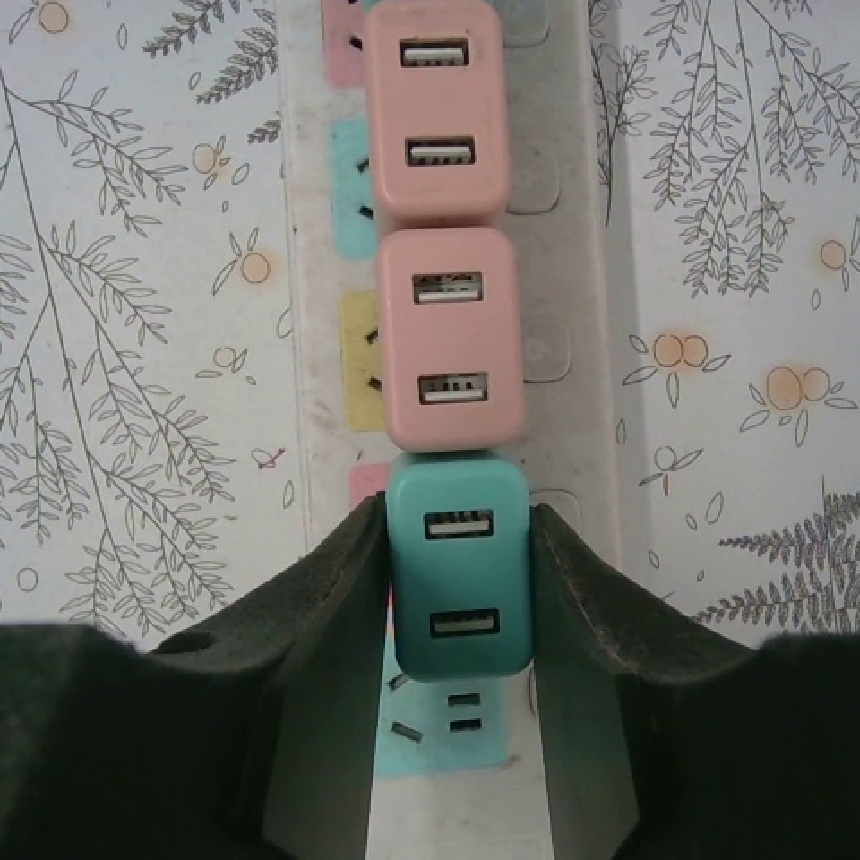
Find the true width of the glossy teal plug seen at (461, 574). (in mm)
25 mm

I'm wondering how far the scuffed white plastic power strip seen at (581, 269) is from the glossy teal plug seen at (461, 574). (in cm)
8.6 cm

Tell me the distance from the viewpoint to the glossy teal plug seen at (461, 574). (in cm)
12.7 cm

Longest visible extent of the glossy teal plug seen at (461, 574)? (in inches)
1.6 in

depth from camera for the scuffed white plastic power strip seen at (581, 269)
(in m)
0.174 m

